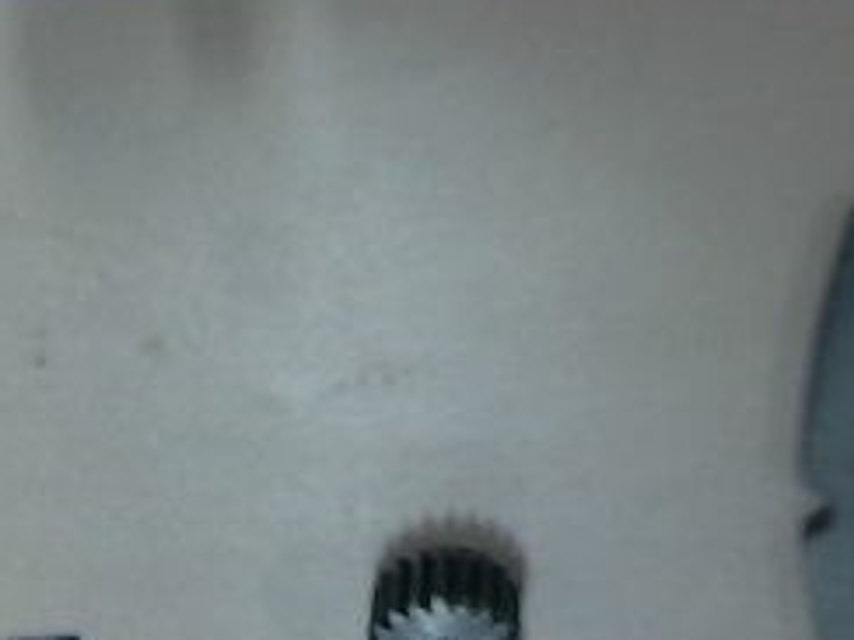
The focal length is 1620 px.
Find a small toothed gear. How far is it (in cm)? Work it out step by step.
Location: (449, 603)
Opposite edges: (369, 634), (519, 634)
Size in the image = 519 − 369 = 150 px
True size ≈ 2.0 cm
Distance from the camera = focal length × true size / size in the image = 1620 × 2.0 / 150 = 21.6 cm
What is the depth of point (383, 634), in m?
0.22
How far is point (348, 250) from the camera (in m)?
0.21
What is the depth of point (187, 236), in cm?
20.5
